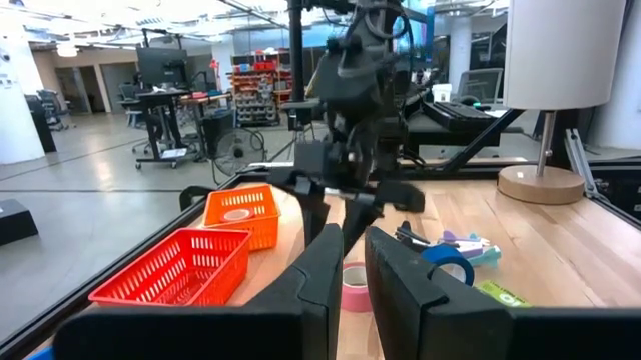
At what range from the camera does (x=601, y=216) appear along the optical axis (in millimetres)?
587

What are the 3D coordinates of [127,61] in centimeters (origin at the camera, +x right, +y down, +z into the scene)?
(-299.8, -187.1, 491.9)

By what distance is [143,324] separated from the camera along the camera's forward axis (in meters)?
0.04

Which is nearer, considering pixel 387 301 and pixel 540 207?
pixel 387 301

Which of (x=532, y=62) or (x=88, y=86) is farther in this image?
(x=88, y=86)

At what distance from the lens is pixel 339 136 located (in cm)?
32.8

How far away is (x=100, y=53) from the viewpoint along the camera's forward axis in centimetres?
488.9

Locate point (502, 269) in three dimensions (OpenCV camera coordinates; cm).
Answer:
(25.3, 12.2, 45.5)

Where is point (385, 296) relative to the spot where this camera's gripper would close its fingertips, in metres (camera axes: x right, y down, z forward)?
(0.005, 0.009, -0.029)

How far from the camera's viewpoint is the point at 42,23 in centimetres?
455.3

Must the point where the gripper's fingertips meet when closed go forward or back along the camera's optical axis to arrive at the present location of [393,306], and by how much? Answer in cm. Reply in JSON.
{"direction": "back", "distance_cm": 3.4}

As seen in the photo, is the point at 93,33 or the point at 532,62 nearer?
the point at 532,62

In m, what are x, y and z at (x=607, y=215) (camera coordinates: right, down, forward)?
(0.522, 0.059, 0.590)

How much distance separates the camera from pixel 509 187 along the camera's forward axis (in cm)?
69.0

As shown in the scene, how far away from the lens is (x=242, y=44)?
15.323ft

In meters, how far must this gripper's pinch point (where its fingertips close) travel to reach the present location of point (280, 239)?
0.48

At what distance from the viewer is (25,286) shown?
176.9 centimetres

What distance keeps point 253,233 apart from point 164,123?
3761 mm

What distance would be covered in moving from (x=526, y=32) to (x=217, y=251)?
2.142 feet

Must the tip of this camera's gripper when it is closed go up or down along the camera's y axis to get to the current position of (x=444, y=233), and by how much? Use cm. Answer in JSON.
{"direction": "down", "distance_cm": 6.5}

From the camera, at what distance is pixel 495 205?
2.155ft

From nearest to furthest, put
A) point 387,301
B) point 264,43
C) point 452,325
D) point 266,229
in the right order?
point 452,325 → point 387,301 → point 266,229 → point 264,43

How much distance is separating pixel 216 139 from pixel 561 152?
350.5cm

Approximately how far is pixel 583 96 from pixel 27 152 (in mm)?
5366

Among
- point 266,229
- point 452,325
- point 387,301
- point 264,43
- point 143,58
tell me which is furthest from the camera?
point 264,43

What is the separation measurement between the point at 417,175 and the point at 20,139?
16.476 feet

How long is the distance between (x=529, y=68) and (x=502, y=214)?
27.8 centimetres
